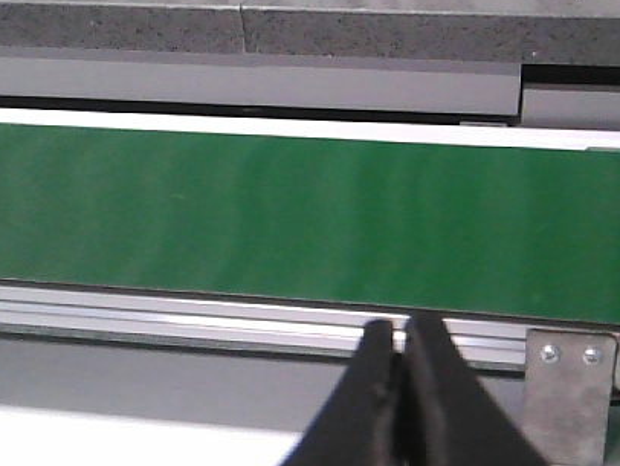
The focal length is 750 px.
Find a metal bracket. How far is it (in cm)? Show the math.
Position in the image: (570, 370)
Edge pixels: (525, 395), (609, 400)
Span in the image = sqrt((609 - 525)^2 + (400 - 395)^2) = 84 px
Actual span: about 3.3 cm
Distance = focal length * actual span / span in the image = 750 * 3.3 / 84 = 29.5 cm
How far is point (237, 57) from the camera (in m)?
0.620
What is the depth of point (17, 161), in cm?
42.1
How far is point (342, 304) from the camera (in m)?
0.306
